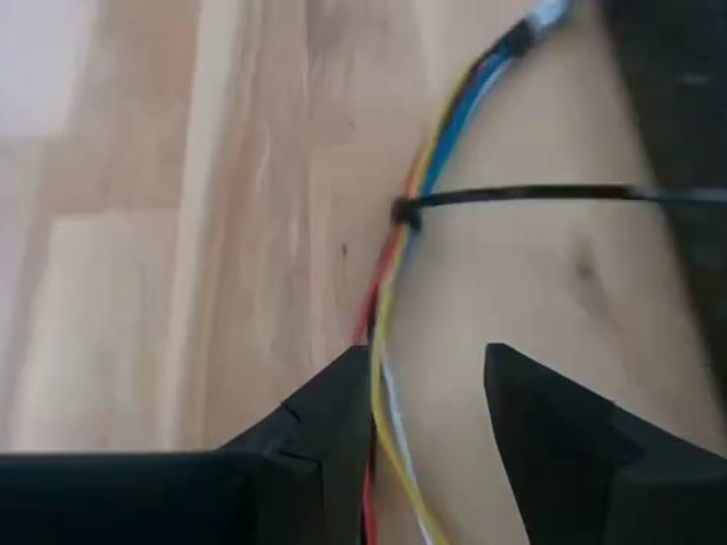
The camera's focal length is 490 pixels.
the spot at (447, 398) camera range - 139 mm
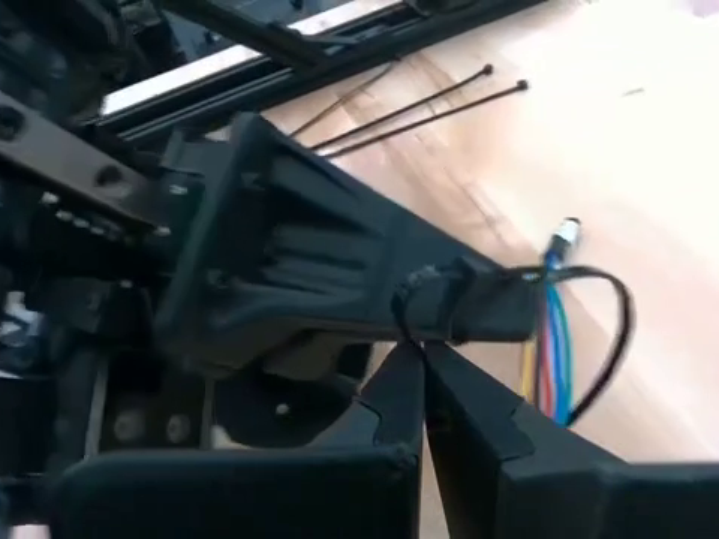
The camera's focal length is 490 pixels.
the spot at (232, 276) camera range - 116 mm
